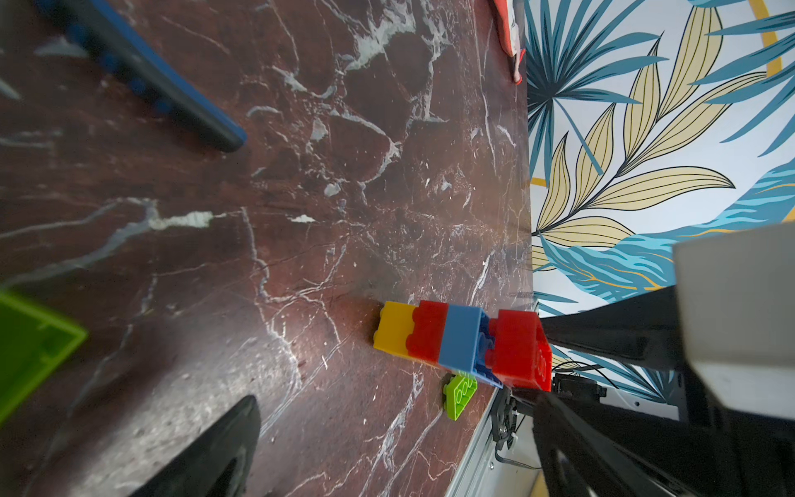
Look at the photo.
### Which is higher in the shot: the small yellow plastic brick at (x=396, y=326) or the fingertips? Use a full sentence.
The small yellow plastic brick at (x=396, y=326) is higher in the shot.

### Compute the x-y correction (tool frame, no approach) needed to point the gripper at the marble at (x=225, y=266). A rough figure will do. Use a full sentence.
Move 7 cm to the left and 3 cm up to align with the marble at (x=225, y=266).

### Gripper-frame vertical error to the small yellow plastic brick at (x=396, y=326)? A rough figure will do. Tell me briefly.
Move the gripper 4 cm down.

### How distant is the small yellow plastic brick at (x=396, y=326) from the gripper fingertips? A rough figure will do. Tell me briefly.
9 cm in a straight line.

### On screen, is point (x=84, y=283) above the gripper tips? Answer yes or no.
Yes.

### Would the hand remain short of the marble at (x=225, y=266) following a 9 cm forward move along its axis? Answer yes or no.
No

